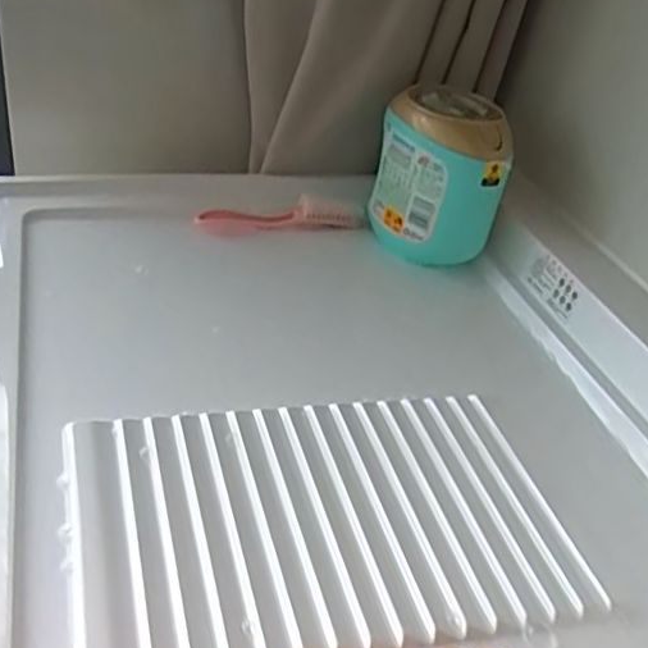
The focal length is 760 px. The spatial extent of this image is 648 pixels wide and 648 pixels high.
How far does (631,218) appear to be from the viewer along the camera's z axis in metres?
1.13

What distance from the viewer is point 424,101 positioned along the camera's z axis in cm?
80.6

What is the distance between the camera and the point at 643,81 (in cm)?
99.7

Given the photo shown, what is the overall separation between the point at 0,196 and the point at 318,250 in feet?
1.18

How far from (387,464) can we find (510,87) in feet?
1.80

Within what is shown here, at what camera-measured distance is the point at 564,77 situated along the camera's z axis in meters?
0.96

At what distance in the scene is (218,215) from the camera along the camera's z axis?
857mm

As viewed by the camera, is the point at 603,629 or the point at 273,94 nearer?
the point at 603,629

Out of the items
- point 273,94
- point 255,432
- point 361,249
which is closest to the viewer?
point 255,432

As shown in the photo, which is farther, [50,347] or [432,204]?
[50,347]

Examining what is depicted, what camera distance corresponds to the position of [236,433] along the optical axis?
594 mm

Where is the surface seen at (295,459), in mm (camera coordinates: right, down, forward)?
(-24, 111, 625)

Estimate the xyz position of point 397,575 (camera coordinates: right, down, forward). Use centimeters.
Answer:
(5.9, 20.3, 61.8)

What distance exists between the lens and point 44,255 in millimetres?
840

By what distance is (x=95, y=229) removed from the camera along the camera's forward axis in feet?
2.78

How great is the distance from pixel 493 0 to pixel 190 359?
553mm

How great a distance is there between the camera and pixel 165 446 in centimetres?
59.4

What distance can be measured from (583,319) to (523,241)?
4.68 inches

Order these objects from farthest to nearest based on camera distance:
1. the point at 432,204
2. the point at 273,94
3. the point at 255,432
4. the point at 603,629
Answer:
the point at 273,94
the point at 432,204
the point at 255,432
the point at 603,629

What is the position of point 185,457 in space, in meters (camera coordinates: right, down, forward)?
(-0.110, 0.106, 0.598)

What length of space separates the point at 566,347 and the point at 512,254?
0.419ft

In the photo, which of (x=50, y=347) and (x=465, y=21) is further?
(x=50, y=347)

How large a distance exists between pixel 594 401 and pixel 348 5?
462mm
